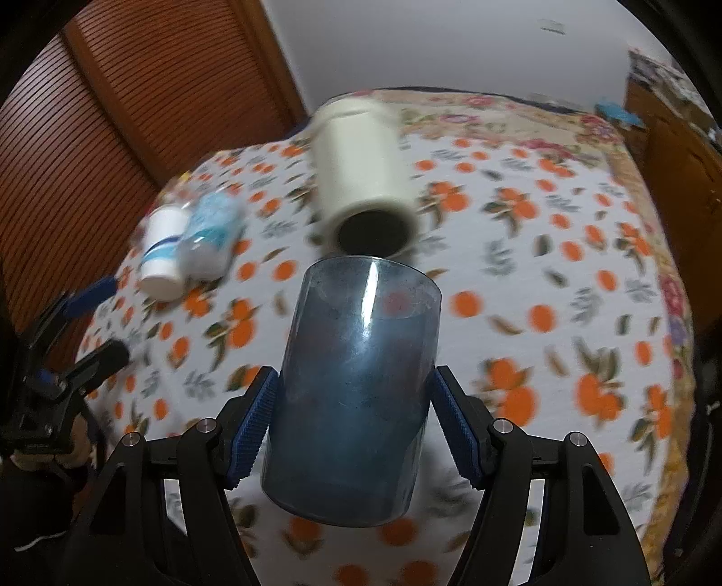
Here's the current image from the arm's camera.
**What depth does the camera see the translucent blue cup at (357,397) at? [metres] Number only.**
0.089

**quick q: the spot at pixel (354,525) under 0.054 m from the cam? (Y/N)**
N.

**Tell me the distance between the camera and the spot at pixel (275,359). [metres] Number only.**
0.191

